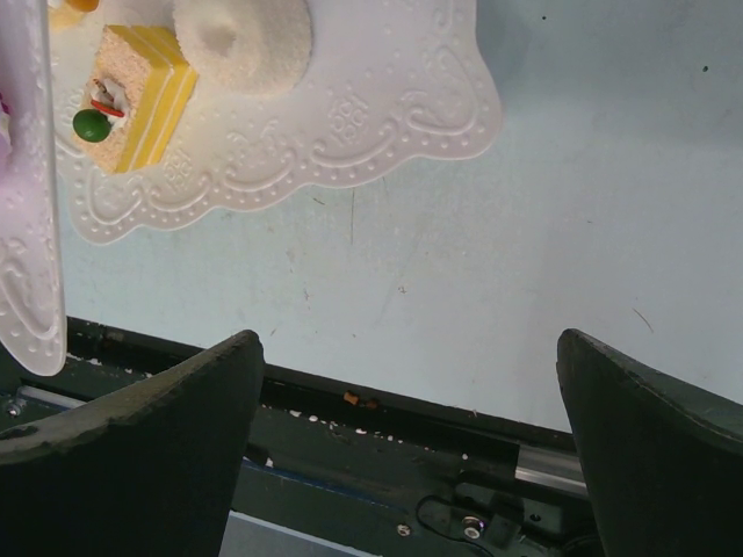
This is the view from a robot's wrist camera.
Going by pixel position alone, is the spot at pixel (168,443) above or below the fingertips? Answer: below
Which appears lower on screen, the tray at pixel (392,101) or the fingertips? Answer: the fingertips
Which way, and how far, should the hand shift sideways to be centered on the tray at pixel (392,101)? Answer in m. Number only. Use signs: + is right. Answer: -0.006
